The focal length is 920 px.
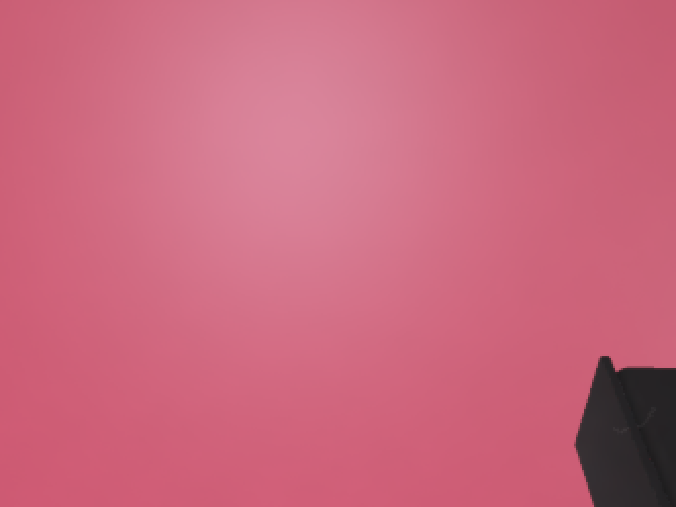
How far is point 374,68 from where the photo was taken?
0.443 meters

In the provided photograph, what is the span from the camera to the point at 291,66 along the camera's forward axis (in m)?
0.443

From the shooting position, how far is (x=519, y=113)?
0.456 metres

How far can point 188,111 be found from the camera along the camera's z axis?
45.6 centimetres

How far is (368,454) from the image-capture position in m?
0.594

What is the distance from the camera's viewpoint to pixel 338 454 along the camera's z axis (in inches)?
23.39

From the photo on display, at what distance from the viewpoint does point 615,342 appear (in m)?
0.539
